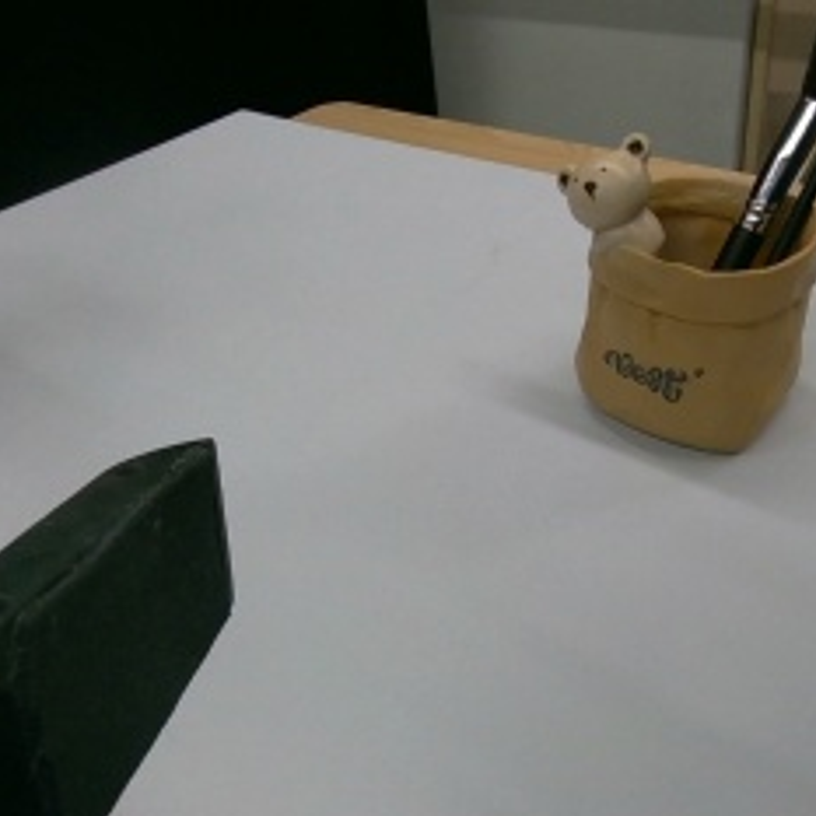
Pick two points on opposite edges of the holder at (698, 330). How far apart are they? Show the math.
Actual size ≈ 9.7 cm
Edge pixels: (670, 439), (722, 185)
Apparent size = sqrt((722 - 670)^2 + (439 - 185)^2) = 259 px
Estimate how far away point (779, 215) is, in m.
0.263
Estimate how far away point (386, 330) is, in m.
0.366
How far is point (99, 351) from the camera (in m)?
0.377
